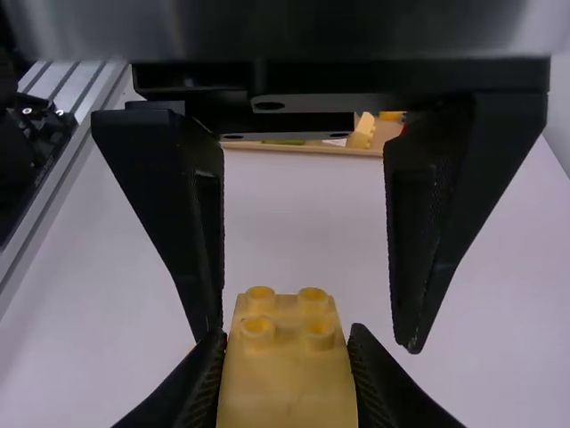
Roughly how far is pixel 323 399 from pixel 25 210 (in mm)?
406

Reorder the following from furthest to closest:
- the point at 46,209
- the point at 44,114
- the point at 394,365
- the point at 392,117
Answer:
the point at 392,117, the point at 44,114, the point at 46,209, the point at 394,365

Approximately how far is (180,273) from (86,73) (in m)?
0.552

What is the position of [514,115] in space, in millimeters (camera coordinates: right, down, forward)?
(52, -24, 79)

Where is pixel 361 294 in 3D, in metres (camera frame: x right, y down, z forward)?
(0.079, 0.080, 0.366)

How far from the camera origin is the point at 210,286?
97mm

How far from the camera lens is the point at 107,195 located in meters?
0.427

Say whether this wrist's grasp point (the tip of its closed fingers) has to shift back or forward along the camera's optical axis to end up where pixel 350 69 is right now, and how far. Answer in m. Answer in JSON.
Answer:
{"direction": "back", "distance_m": 0.017}

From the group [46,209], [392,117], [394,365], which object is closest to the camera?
[394,365]

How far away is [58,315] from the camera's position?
13.30 inches

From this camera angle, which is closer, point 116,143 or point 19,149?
point 116,143

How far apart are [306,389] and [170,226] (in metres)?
0.051

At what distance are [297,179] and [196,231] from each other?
0.375 m

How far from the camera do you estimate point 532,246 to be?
414mm

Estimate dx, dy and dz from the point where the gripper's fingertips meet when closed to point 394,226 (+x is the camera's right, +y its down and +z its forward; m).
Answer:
(0.038, -0.032, 0.029)

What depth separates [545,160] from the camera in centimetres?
50.7

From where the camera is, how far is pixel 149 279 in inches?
14.35

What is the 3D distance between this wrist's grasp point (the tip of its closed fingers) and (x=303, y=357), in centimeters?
0.8

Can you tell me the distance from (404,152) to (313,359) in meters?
0.076

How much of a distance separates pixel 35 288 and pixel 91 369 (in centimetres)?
11.2

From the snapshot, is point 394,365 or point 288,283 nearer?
point 394,365

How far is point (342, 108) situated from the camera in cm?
9.3

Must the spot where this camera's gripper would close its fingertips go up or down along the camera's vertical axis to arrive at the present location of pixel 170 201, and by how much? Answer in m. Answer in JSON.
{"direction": "up", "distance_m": 0.039}

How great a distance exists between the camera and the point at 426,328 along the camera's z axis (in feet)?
0.355

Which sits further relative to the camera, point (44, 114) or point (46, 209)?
point (44, 114)

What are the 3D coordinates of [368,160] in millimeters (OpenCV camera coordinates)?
(114, -79, 486)

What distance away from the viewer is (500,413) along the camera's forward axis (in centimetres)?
30.5
